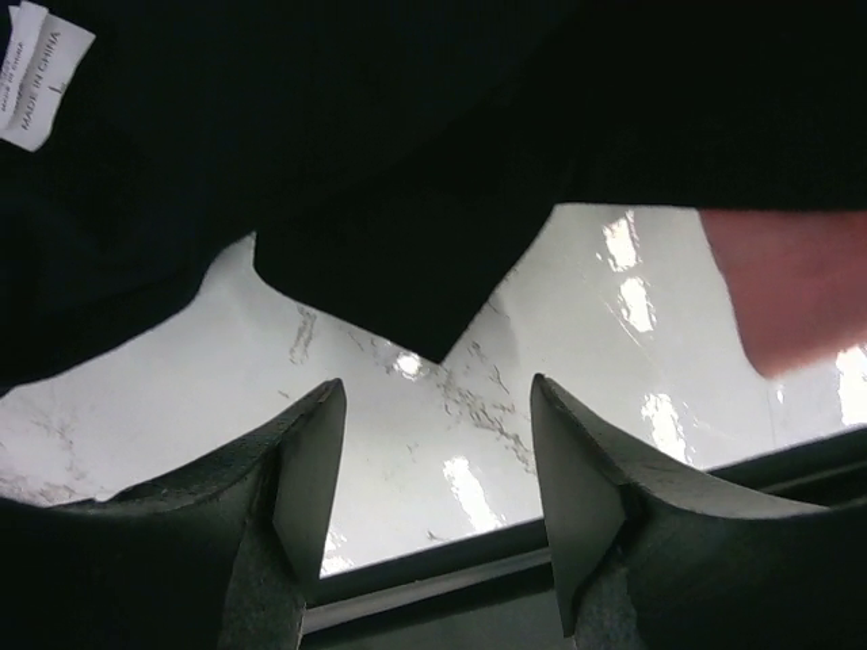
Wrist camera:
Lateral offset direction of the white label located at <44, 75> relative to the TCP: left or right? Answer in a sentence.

Relative to my fingers, the white label located at <44, 75> is on my left.

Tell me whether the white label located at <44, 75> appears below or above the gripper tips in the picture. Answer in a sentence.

In the picture, the white label located at <44, 75> is above the gripper tips.

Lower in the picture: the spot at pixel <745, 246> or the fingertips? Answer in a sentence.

In the picture, the fingertips appear lower than the spot at pixel <745, 246>.

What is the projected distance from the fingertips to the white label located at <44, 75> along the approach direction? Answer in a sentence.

Projected onto the approach axis, the distance from the fingertips to the white label located at <44, 75> comes to 0.048 m.

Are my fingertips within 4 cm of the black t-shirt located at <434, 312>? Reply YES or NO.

YES

